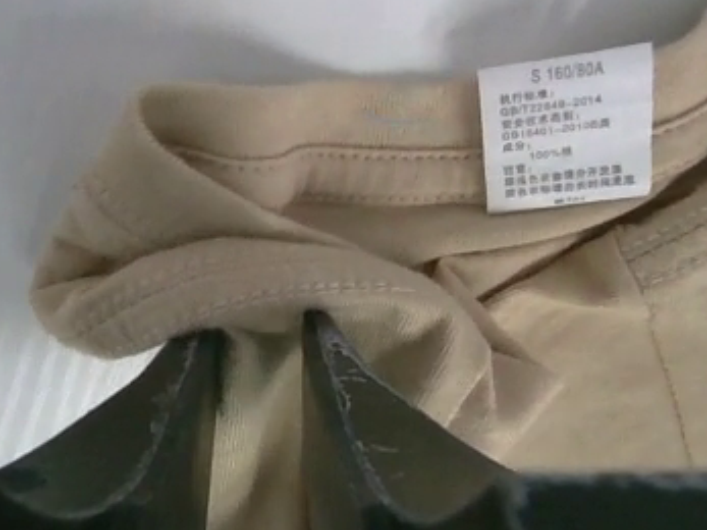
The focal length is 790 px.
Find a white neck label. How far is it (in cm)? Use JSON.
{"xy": [567, 127], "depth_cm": 14.2}
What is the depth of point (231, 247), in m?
0.131
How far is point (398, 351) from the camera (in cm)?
14.4
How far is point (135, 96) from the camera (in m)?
0.127
